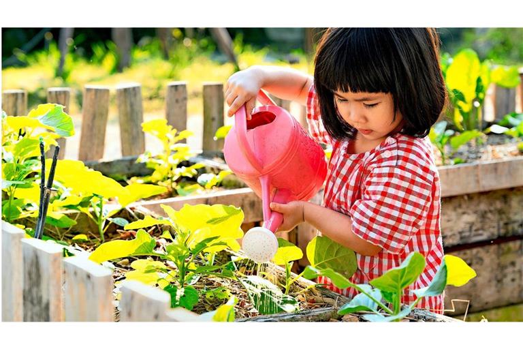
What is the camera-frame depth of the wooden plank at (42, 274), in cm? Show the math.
Edges: (42, 240), (42, 322)
True size parallel to the image plane ≈ 12.5 cm
Size in the image = 322 - 240 = 82 px
Focal length ≈ 750 px
Distance from the camera = focal length * true size / size in the image = 750 * 12.5 / 82 = 114.3 cm
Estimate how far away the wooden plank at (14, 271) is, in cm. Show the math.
Edges: (12, 225), (12, 321)
True size parallel to the image plane ≈ 15.8 cm
Size in the image = 321 - 225 = 96 px
Distance from the camera = focal length * true size / size in the image = 750 * 15.8 / 96 = 123.4 cm
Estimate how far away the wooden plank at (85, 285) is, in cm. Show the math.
Edges: (83, 256), (83, 321)
True size parallel to the image plane ≈ 9.3 cm
Size in the image = 321 - 256 = 65 px
Distance from the camera = focal length * true size / size in the image = 750 * 9.3 / 65 = 107.3 cm
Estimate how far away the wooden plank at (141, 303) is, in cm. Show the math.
Edges: (119, 301), (170, 301)
True size parallel to the image plane ≈ 6.7 cm
Size in the image = 170 - 119 = 51 px
Distance from the camera = focal length * true size / size in the image = 750 * 6.7 / 51 = 98.5 cm
